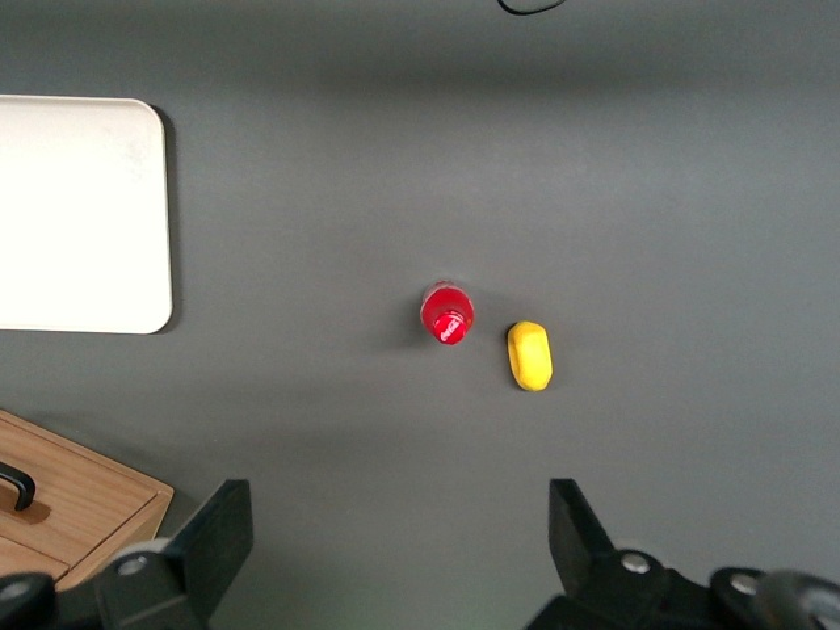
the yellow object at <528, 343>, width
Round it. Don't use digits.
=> two inches
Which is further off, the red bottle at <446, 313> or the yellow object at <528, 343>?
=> the yellow object
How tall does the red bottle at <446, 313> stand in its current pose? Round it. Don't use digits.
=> seven inches
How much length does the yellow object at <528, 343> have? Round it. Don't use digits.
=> three inches
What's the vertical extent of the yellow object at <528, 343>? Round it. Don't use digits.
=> two inches
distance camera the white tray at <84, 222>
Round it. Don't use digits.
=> twenty-three inches
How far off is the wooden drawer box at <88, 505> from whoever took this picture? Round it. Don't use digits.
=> twenty-one inches
